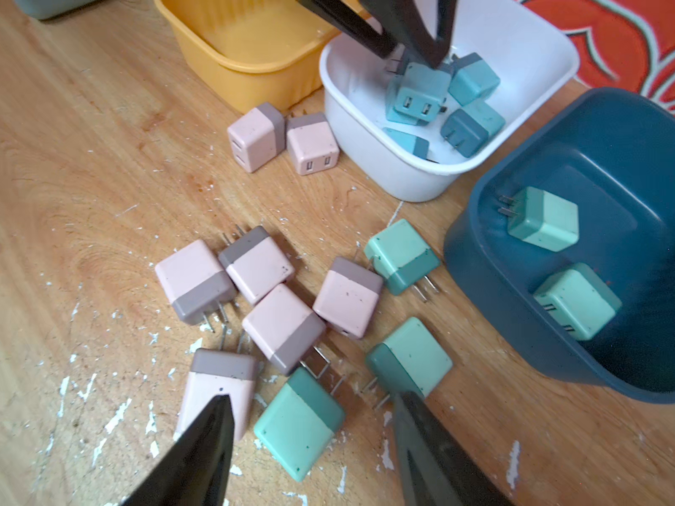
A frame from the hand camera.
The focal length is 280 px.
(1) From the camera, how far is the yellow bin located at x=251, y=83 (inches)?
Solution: roughly 9.8 in
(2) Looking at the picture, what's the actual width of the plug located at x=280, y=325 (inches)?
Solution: roughly 1.8 in
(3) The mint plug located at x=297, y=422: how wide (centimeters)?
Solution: roughly 4.1 cm
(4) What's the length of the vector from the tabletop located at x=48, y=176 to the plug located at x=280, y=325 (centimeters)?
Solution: roughly 24.7 cm
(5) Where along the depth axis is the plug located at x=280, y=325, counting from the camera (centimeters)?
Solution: roughly 19.1 cm
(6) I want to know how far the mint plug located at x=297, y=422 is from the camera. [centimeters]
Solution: roughly 17.2 cm
